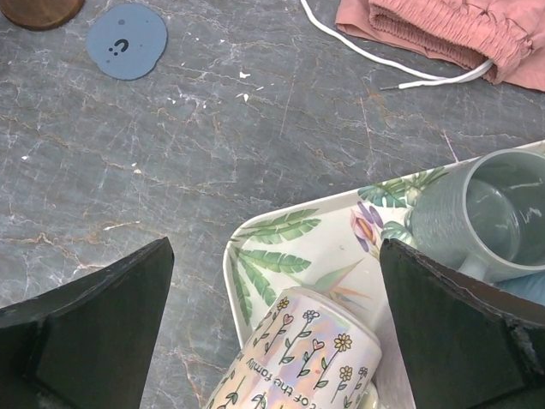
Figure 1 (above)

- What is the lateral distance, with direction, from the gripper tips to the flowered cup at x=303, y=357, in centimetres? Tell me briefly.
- Should be 1.7 centimeters right.
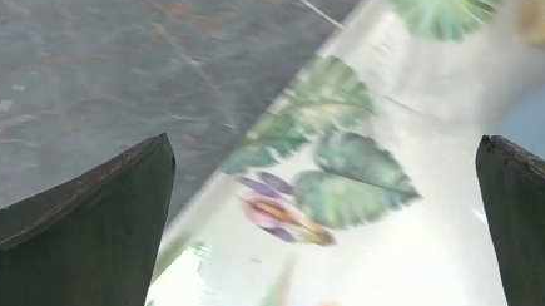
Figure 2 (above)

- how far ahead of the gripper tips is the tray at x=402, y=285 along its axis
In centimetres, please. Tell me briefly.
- 2.2 centimeters in the pointing direction.
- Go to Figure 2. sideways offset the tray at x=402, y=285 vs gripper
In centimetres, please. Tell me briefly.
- Best guess: 4.2 centimeters right.
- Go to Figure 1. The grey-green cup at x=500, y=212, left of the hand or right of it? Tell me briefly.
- Pretty sure it's right.
